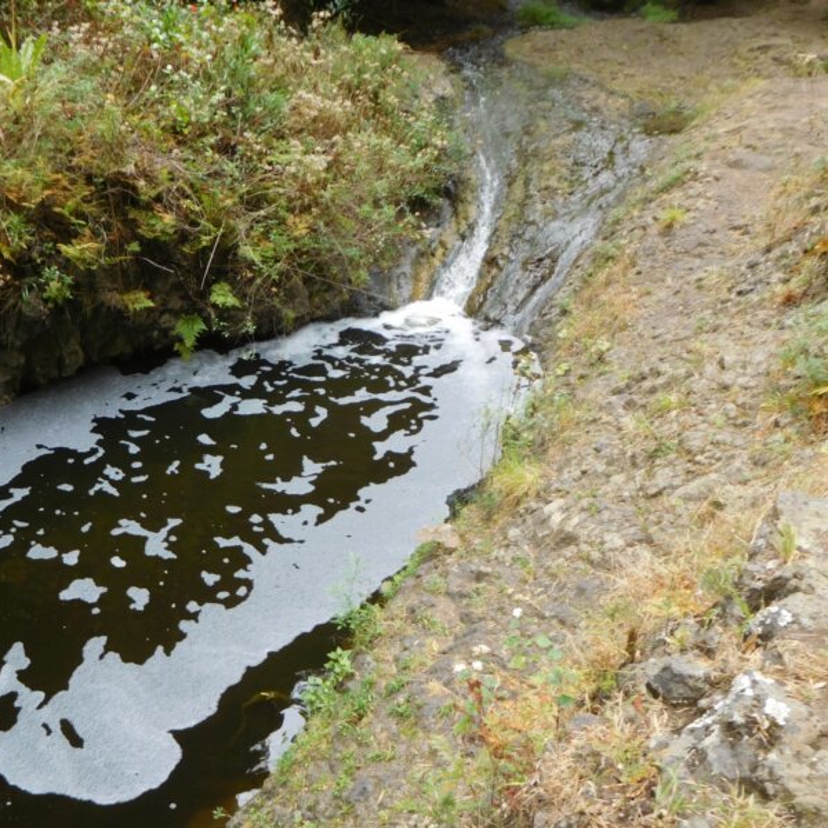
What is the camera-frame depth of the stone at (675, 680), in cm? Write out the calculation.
Edge pixels: (645, 680), (712, 680)
Physical span across the line of sight ≈ 27.2 cm
Span in the image = 712 - 645 = 67 px
Focal length ≈ 690 px
Depth = focal length · physical span / span in the image = 690 · 27.2 / 67 = 280.1 cm
